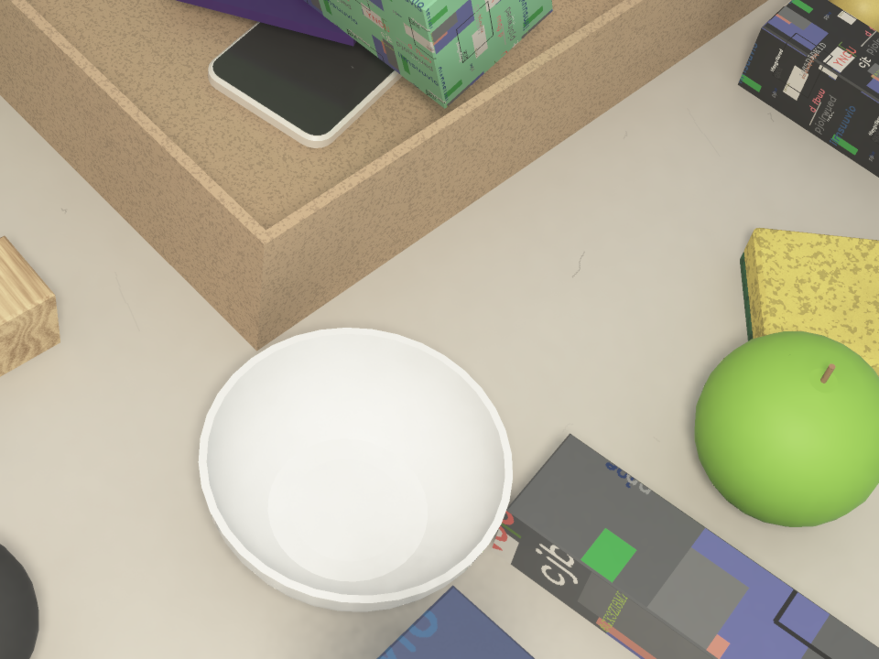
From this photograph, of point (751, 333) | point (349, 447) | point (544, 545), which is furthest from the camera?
point (751, 333)

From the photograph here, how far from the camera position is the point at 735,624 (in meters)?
0.591

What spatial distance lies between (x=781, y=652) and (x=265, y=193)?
0.304 m

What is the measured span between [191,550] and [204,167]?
19.1 centimetres

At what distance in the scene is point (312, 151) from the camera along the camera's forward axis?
0.736 meters

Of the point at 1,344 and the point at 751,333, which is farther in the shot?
the point at 751,333

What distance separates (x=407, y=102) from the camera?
76.1cm

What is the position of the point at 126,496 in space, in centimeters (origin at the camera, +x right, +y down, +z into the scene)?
(-12.4, 6.6, 62.7)

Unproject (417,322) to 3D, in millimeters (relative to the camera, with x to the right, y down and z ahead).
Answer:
(-10, -3, 693)

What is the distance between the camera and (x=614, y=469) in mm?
622

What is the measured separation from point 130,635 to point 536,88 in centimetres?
29.1

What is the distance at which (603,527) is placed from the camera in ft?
1.991

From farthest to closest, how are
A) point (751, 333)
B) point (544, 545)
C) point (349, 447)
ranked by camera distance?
point (751, 333), point (349, 447), point (544, 545)

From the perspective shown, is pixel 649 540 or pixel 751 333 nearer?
pixel 649 540

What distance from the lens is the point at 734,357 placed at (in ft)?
2.086

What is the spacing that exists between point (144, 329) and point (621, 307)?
8.31 inches

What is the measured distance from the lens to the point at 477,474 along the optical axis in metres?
0.626

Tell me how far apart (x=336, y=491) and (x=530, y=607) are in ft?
0.295

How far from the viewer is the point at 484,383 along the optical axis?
2.231 feet

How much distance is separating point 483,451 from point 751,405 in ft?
0.346

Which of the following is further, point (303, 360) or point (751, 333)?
point (751, 333)

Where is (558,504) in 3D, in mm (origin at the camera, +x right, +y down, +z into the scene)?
(46, 67, 610)

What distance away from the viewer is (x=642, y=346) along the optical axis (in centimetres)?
70.2
